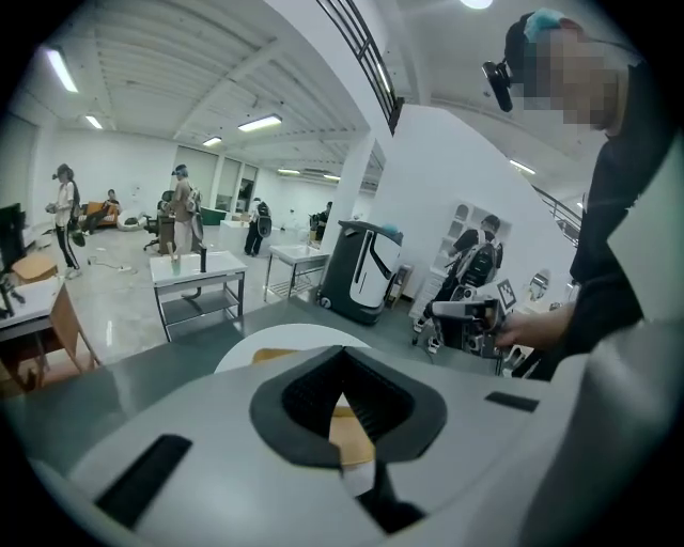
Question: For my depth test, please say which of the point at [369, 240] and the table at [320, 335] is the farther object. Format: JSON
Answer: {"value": "point at [369, 240]"}

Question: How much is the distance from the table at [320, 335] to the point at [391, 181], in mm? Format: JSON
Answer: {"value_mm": 2841}

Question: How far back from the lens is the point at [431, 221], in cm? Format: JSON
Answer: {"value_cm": 228.2}

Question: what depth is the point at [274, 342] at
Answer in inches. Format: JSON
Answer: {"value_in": 17.4}

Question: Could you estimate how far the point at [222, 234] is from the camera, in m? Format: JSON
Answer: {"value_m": 3.274}

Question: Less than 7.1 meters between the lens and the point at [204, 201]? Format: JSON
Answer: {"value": true}

